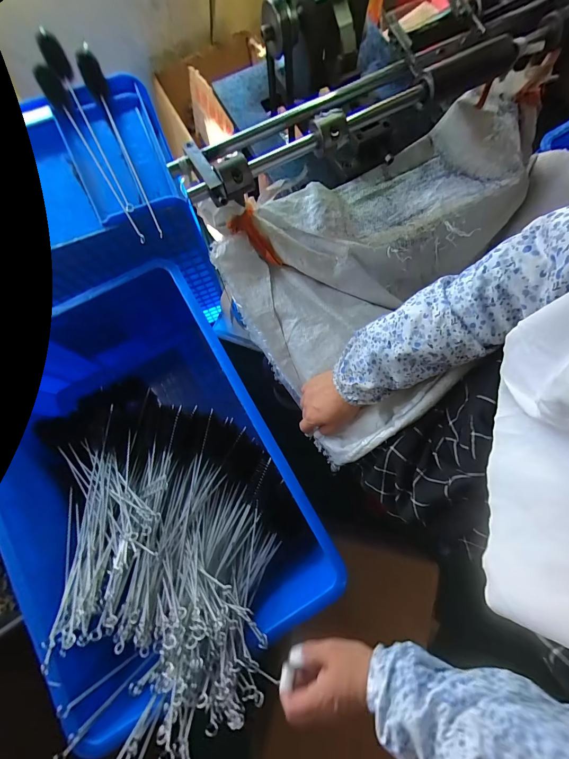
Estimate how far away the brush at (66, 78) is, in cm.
49.7
